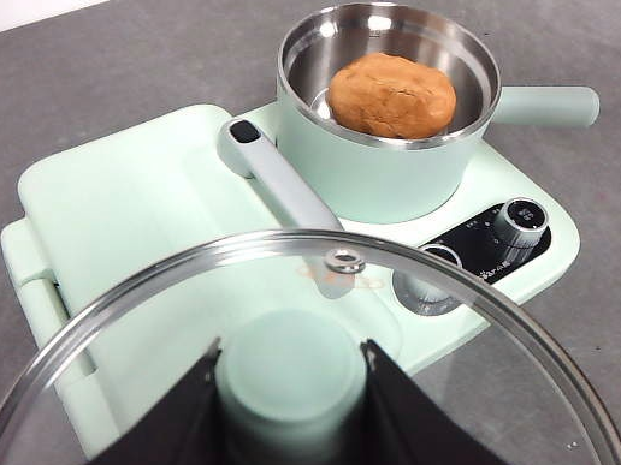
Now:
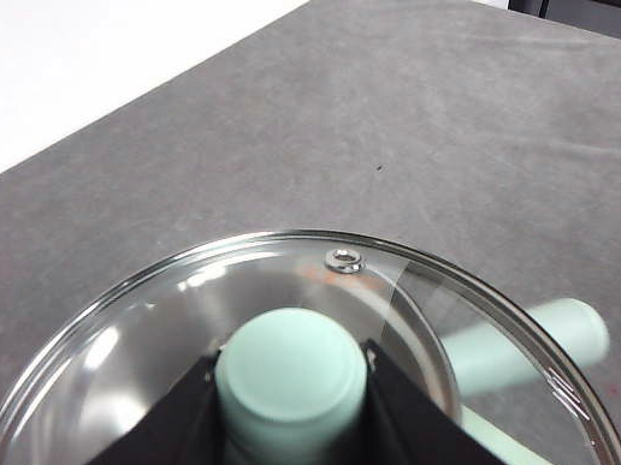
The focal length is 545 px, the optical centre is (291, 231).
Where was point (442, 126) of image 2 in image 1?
[545, 17]
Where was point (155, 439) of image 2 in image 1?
on the gripper
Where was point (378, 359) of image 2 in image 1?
on the gripper
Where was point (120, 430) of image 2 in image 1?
on the gripper
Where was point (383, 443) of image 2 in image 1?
on the gripper
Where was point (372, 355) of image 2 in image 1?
on the gripper
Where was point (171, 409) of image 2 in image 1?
on the gripper
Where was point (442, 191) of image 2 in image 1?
[528, 60]
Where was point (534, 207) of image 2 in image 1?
[595, 86]
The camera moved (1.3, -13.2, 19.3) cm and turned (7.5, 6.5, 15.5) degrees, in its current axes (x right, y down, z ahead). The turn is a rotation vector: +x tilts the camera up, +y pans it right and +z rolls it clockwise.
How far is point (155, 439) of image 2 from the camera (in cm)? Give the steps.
Same point in image 1: it moves with the camera, so can't triangulate
Depth ≈ 8.5 cm
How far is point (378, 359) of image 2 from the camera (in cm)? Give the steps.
Same point in image 1: it moves with the camera, so can't triangulate
Depth ≈ 11.1 cm
